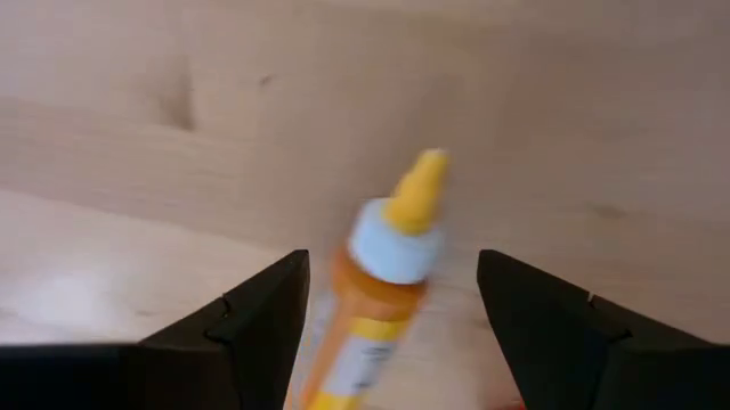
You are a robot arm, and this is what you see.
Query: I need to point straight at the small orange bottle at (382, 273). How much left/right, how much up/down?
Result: Left: 0.005 metres and down: 0.005 metres.
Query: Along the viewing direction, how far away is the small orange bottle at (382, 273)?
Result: Roughly 0.115 metres.
